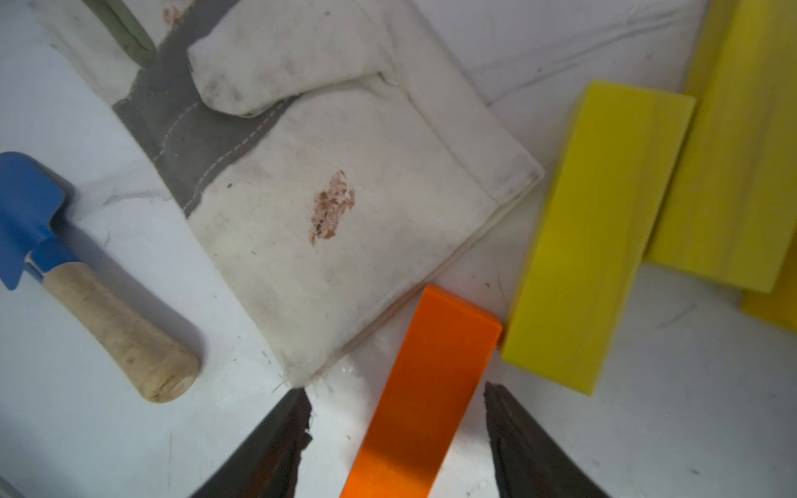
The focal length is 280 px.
* **nearest to gripper (the wooden handle at 117,332 | the orange building block at 426,388):** orange building block
